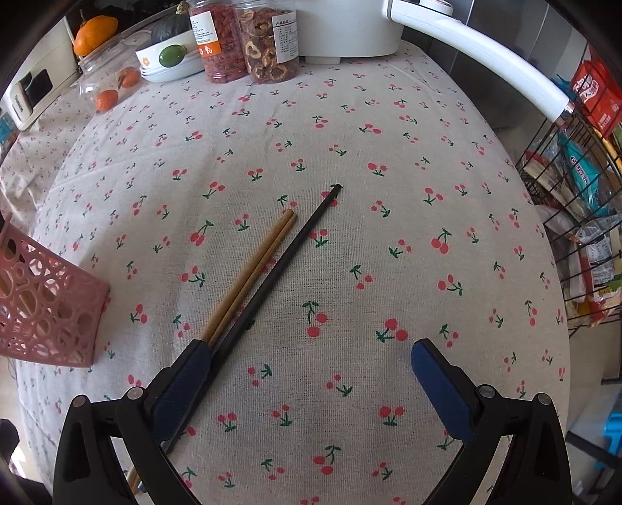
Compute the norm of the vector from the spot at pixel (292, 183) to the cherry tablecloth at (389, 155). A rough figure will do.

~3 inches.

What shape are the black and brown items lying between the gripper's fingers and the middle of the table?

Long, thin and straight

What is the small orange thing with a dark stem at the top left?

A small pumpkin

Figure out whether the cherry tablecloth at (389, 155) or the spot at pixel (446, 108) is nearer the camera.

The cherry tablecloth at (389, 155).

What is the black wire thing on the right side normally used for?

Holding and storing items

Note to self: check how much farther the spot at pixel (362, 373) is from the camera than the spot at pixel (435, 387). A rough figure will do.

~1 inch.

